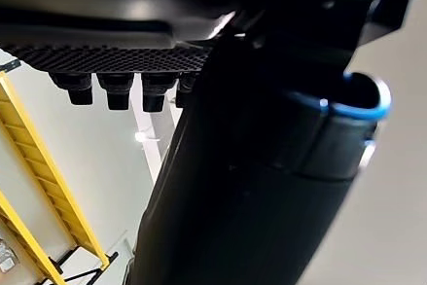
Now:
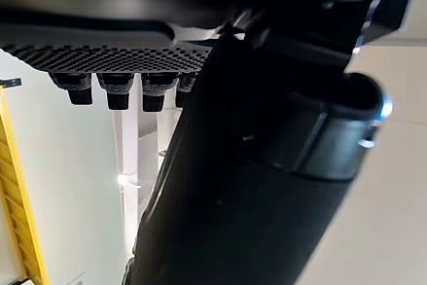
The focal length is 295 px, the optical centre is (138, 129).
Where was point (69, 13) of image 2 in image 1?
on the gripper
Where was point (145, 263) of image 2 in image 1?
on the gripper
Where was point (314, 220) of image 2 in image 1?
on the gripper
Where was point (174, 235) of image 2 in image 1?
on the gripper
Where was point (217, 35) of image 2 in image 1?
on the gripper
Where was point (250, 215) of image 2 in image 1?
on the gripper
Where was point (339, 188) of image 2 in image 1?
on the gripper
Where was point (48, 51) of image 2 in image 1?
on the gripper
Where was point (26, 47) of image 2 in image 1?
on the gripper
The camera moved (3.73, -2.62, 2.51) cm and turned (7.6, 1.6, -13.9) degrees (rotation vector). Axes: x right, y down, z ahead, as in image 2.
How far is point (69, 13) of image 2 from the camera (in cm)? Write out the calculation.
Same point in image 1: it moves with the camera, so can't triangulate
Depth by eye ≈ 6.0 cm
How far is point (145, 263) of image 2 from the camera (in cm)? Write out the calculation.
Same point in image 1: it moves with the camera, so can't triangulate
Depth by eye ≈ 8.6 cm
